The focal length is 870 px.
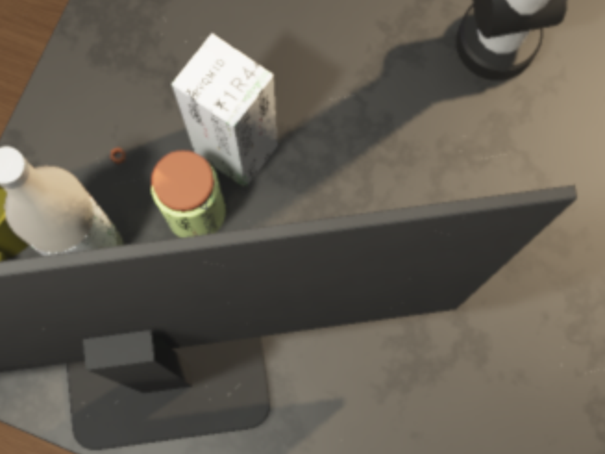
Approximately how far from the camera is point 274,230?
47.9cm

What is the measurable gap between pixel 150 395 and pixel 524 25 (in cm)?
57.0

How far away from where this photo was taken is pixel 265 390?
95.8 centimetres

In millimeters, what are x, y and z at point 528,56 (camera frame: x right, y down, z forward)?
(261, -196, 1035)

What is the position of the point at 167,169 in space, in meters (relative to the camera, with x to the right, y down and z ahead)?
(-0.139, -0.058, 0.901)

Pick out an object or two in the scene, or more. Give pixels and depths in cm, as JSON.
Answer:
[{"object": "monitor", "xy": [87, 308], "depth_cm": 59.1}, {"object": "bottle", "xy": [50, 206], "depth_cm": 78.8}, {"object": "jar", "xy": [187, 193], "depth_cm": 89.5}]

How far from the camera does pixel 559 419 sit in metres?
0.96

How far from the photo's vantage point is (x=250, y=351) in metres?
0.97

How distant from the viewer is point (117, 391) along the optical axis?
0.96 metres

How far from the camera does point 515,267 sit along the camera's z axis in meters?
1.01

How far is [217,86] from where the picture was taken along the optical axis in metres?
0.85

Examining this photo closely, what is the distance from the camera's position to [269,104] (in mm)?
903
